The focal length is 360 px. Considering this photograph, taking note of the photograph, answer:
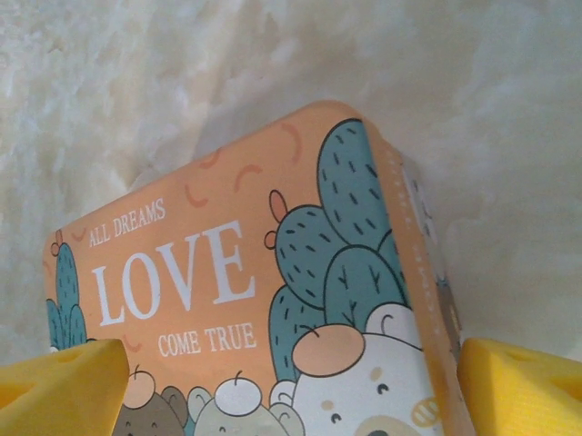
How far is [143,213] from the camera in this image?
0.446 feet

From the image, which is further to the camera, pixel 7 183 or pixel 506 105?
pixel 7 183

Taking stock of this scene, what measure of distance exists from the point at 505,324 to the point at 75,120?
33.6 centimetres

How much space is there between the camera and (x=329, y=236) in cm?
9.5

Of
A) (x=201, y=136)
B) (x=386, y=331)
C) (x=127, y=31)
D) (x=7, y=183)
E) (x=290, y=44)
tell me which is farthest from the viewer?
(x=7, y=183)

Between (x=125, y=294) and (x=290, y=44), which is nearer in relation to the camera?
(x=125, y=294)

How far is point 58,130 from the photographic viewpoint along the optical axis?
31.6cm

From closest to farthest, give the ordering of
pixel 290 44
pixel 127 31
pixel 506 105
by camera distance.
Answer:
pixel 506 105
pixel 290 44
pixel 127 31

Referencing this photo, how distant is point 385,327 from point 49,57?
1.273 ft

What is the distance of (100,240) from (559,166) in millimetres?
182

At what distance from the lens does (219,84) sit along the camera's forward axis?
0.708 feet

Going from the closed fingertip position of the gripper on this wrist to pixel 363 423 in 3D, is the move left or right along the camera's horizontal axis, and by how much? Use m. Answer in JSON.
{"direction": "right", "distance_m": 0.017}

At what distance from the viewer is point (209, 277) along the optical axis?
117 millimetres

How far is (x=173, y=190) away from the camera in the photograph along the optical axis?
12.7 centimetres

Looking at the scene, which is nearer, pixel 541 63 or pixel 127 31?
pixel 541 63

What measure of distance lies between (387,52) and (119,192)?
0.686 ft

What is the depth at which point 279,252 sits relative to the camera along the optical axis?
103 mm

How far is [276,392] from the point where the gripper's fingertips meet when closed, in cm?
1.8

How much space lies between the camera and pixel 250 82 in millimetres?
203

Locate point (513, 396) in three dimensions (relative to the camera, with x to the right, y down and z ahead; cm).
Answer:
(4.6, 3.6, 7.3)

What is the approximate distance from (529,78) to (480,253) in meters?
0.069

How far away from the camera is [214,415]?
11.6cm

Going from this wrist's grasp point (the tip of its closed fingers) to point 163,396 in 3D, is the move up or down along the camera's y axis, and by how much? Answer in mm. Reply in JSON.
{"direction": "down", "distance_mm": 28}

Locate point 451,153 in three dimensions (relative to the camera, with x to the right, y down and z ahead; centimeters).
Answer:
(6.6, -2.8, 14.7)

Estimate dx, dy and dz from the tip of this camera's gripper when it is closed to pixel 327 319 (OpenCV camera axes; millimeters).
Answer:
(9, -9, 2)

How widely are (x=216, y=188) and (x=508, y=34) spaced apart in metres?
0.127

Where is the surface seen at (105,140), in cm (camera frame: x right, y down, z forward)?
(-14.6, -6.4, 27.8)
